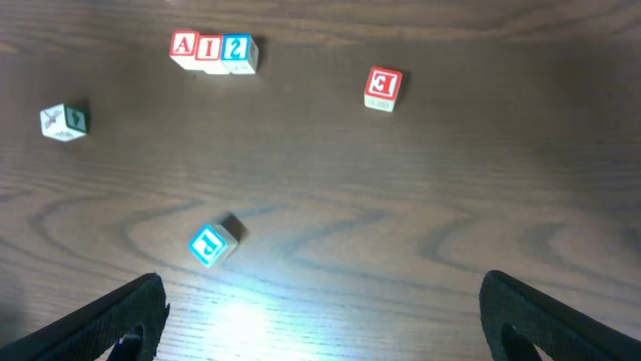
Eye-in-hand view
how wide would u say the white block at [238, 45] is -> Approximately 0.037m.
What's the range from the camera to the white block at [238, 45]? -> Approximately 0.337m.
